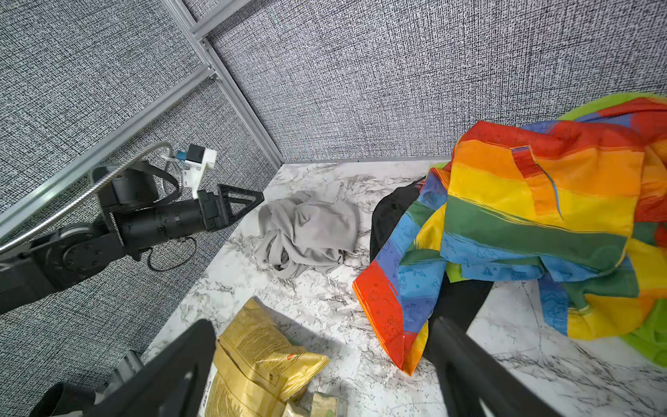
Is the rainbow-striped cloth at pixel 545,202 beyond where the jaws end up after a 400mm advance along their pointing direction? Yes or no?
No.
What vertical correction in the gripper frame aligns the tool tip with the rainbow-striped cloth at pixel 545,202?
The gripper should go 54mm down.
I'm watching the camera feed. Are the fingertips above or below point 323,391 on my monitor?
The fingertips appear above point 323,391 in the frame.
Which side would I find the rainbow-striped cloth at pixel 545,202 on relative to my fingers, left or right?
I'd say right.
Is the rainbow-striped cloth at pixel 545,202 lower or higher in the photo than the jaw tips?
The rainbow-striped cloth at pixel 545,202 is higher in the photo.
